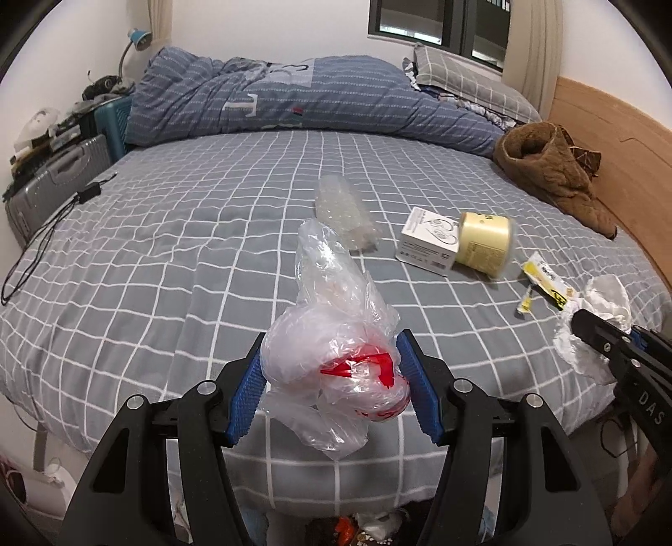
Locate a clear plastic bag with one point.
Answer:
[336,336]

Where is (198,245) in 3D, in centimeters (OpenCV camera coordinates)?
(-17.0, -3.8, 29.1)

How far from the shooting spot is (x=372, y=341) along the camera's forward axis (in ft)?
0.281

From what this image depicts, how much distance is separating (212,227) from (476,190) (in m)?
0.556

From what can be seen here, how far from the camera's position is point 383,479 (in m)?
0.145

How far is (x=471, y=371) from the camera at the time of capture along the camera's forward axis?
191 millimetres

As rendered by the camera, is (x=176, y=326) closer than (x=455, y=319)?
Yes

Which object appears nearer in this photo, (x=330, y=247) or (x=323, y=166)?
(x=330, y=247)

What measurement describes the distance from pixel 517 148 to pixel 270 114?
2.660 feet

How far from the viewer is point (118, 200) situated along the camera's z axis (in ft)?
1.303

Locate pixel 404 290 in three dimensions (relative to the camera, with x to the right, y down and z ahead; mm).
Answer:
(76, 16, 269)

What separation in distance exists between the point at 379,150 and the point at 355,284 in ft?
2.240

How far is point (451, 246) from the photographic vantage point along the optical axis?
269 mm

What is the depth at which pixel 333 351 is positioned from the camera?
7.9 centimetres

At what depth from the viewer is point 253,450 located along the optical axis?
5.72 inches

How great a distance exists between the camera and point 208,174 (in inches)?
19.07

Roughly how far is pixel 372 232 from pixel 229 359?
20.4 cm

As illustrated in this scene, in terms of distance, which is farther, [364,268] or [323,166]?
[323,166]
